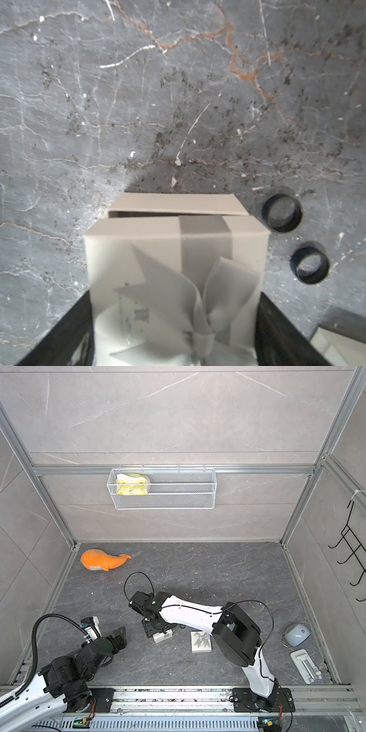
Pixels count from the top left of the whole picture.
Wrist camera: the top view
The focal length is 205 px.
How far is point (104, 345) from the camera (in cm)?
8.1
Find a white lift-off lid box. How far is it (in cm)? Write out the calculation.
Pixel: (175, 253)
Endpoints: (88, 279), (262, 279)
Apparent size = 262 - 88 = 174 px
Actual size ≈ 6.7 cm
Depth = focal length · actual size / apparent size = 205 · 6.7 / 174 = 7.9 cm
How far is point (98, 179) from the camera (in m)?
0.13
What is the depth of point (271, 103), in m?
0.12
